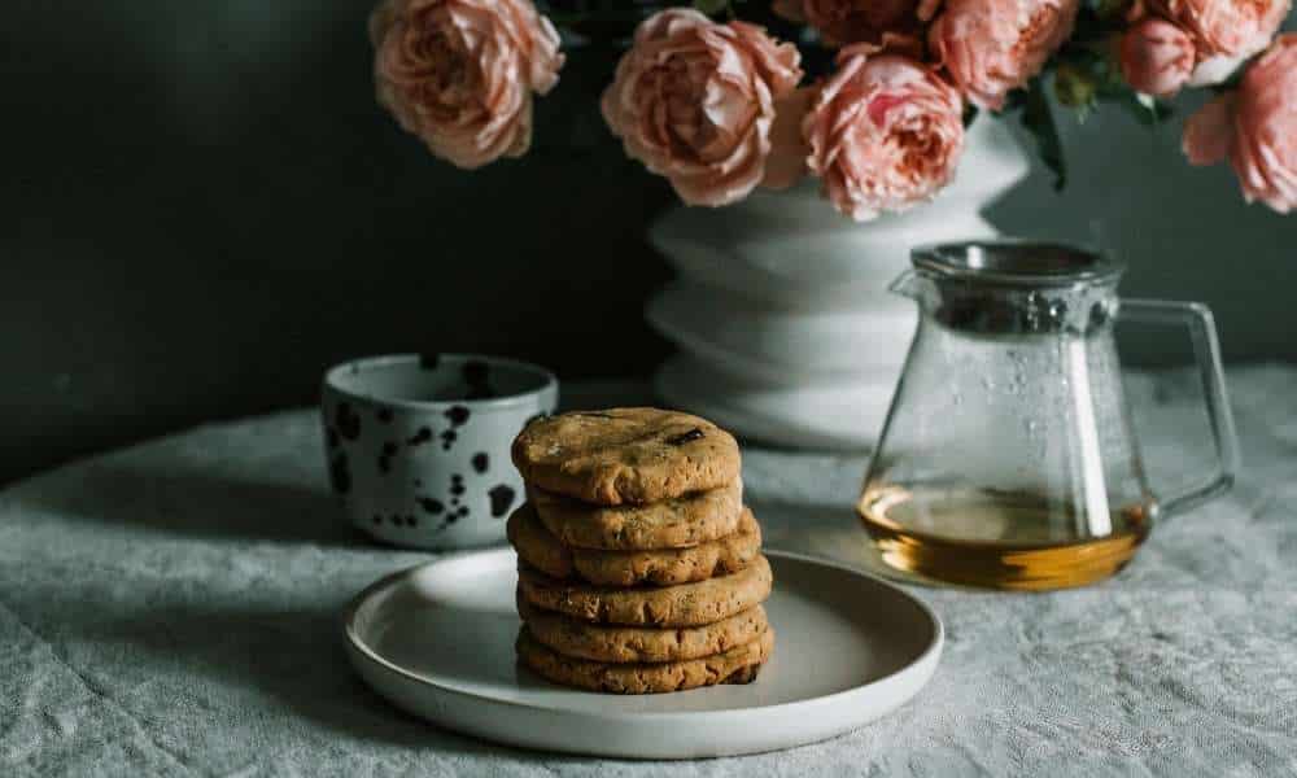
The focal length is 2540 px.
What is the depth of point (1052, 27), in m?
0.934
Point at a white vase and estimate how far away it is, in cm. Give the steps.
Location: (807, 302)
Edge pixels: (664, 398), (1025, 157)
Apparent size = √((1025 − 664)² + (398 − 157)²) = 434 px
True size ≈ 18.2 cm
Distance from the camera = focal length × true size / apparent size = 2540 × 18.2 / 434 = 106.5 cm
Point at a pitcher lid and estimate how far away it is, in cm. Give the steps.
Location: (1017, 262)
Edge pixels: (911, 257), (1123, 267)
Apparent size = √((1123 − 911)² + (267 − 257)²) = 212 px
True size ≈ 7.8 cm
Distance from the camera = focal length × true size / apparent size = 2540 × 7.8 / 212 = 93.5 cm
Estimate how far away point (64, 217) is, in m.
1.123
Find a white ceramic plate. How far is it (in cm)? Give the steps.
Location: (511, 704)
Edge pixels: (350, 652), (931, 668)
Apparent size = √((931 − 350)² + (668 − 652)²) = 581 px
True size ≈ 18.9 cm
Distance from the camera = focal length × true size / apparent size = 2540 × 18.9 / 581 = 82.6 cm
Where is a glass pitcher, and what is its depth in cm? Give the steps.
Location: (1025, 420)
Edge pixels: (988, 586), (1064, 247)
Apparent size = √((1064 − 988)² + (586 − 247)²) = 347 px
True size ≈ 12.6 cm
Distance from the camera = focal length × true size / apparent size = 2540 × 12.6 / 347 = 92.2 cm
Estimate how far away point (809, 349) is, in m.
1.061
